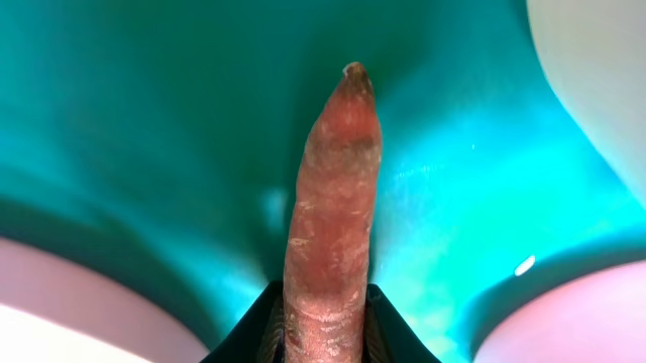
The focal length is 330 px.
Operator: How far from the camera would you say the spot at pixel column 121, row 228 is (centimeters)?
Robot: 8.1
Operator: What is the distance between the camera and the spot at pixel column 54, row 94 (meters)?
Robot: 0.062
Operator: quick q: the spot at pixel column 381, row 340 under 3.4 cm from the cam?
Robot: no
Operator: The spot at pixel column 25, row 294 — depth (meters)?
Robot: 0.082
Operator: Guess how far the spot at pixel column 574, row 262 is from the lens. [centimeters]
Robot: 9.6
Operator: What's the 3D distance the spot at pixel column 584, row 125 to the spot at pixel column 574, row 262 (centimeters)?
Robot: 4.7
